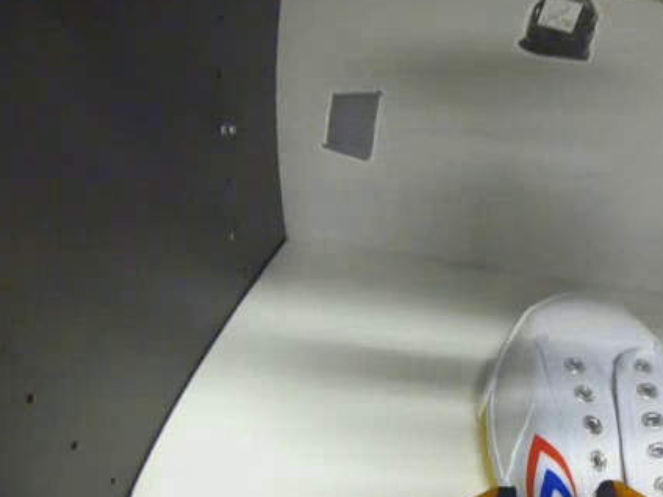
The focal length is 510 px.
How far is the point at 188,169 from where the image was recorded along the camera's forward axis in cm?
22.4

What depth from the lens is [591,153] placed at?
0.23 metres

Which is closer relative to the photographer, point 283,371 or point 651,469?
point 651,469

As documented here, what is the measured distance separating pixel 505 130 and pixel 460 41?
0.192ft

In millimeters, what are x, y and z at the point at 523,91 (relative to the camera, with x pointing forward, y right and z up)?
(225, 89, 90)

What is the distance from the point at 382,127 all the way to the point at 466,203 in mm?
69

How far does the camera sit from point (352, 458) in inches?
7.45

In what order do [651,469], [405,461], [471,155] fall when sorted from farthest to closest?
[471,155]
[405,461]
[651,469]

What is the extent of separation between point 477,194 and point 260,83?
0.14m

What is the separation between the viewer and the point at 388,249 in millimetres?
311

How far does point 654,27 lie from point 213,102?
212mm

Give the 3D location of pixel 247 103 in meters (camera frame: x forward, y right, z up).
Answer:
(0.256, -0.050, 0.084)

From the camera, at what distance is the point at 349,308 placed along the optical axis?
0.885 ft

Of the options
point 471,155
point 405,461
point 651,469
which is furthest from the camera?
point 471,155

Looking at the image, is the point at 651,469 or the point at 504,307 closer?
the point at 651,469

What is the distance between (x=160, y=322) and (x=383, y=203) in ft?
0.49

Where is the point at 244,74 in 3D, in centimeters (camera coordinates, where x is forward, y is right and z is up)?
(24.4, -5.3, 9.8)

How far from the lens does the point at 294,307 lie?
0.903 ft

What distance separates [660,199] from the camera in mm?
226

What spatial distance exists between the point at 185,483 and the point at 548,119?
0.26m

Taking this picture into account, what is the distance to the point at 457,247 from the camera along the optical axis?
0.29 m

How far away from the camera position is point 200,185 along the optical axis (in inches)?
9.32
